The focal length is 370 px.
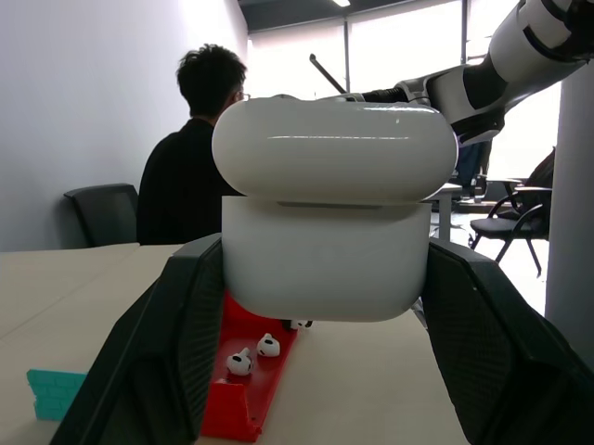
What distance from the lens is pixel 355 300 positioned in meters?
0.085

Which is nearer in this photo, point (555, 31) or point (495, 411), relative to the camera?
point (495, 411)

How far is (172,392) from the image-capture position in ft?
0.206

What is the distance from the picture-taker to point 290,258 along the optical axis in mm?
85

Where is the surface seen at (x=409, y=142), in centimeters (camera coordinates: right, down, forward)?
(2.3, -1.6, 7.3)

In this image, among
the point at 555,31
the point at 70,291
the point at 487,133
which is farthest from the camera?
the point at 70,291

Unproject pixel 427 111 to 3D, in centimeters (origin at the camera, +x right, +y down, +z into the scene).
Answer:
(2.8, -2.4, 7.7)

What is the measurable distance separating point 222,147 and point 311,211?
0.080 feet

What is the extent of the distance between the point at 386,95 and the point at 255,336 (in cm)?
25.1

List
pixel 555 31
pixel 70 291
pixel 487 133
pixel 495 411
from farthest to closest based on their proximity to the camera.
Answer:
pixel 70 291 > pixel 487 133 > pixel 555 31 > pixel 495 411

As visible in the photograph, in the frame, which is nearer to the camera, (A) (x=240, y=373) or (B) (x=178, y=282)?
(B) (x=178, y=282)

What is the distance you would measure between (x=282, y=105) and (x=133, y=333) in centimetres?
5.4

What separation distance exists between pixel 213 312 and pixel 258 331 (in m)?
0.275

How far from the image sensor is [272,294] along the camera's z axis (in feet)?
0.285

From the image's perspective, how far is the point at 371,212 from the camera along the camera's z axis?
0.084 m

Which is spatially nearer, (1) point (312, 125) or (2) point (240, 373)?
(1) point (312, 125)

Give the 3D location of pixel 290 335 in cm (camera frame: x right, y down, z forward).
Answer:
(-0.5, 10.1, 33.4)

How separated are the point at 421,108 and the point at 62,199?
3.784 feet

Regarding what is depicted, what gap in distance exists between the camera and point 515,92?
297 millimetres

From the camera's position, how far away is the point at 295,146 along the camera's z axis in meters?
0.075

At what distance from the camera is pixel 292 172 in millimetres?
76

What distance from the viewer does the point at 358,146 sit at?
74 mm

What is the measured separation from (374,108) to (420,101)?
0.920 feet
